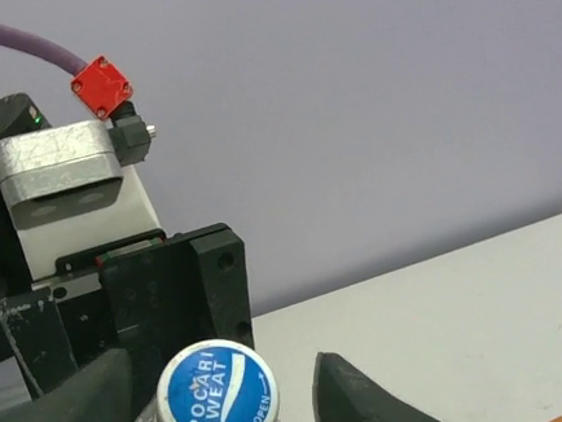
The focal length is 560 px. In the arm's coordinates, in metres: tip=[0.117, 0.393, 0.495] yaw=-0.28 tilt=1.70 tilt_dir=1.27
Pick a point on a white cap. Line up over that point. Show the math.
White cap: pixel (218, 400)
Where the gripper would land: below the image
Error right in the image ~ 0.001 m
Error up in the image ~ -0.019 m (measured parallel to the ground, though from here the point appears above the landing spot)
Image right, in the arm's axes = (cos(yaw), sin(yaw)) = (cos(-0.28), sin(-0.28)) = (0.961, -0.276)
Image up, in the arm's axes = (-sin(yaw), cos(yaw)) = (0.276, 0.961)
Move = error right * image right + error up * image up = 0.001 * (0.961, -0.276) + (-0.019) * (0.276, 0.961) = (-0.004, -0.019) m
Goal = tip + move = (0.117, 0.393) + (-0.004, -0.019) = (0.113, 0.374) m
Distance to move = sqrt((-0.004)**2 + (-0.019)**2) = 0.019 m
Already lined up (within 0.02 m)? 0.019 < 0.02, so yes
